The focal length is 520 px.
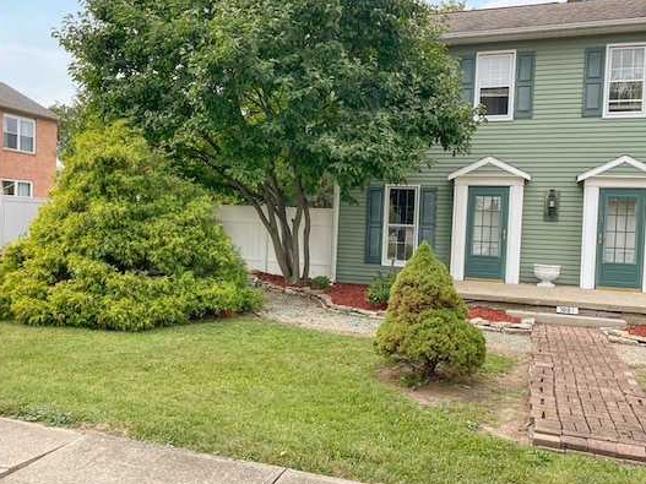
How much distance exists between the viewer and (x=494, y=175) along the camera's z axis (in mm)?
10928

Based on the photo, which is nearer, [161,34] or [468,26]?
[161,34]

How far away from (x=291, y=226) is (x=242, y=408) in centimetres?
859

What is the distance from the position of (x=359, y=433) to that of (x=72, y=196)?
597 centimetres

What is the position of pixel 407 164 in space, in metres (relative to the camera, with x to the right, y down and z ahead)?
(1.43, -1.31, 8.86)

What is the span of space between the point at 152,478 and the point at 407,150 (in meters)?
7.01

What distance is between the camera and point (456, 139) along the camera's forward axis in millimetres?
9638

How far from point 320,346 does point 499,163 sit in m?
6.54

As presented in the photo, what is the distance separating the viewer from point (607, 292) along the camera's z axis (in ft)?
32.9

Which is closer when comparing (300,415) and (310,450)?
(310,450)

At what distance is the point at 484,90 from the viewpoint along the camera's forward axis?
11267 millimetres

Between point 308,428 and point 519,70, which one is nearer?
point 308,428

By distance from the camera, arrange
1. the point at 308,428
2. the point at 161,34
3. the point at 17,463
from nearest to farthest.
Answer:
the point at 17,463, the point at 308,428, the point at 161,34

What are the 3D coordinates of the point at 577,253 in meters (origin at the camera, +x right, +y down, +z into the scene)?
(5.17, 0.22, 10.62)

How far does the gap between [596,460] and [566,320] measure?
5698 mm

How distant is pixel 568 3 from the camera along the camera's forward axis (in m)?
12.5

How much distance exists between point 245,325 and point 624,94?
876 centimetres

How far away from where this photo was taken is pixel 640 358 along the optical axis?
6.70m

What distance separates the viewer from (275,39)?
26.3 ft

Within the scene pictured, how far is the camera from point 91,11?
947cm

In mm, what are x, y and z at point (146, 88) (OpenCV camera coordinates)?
(-3111, -2699, 9216)

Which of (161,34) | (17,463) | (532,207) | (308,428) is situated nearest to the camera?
(17,463)

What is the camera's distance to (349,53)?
31.0 feet
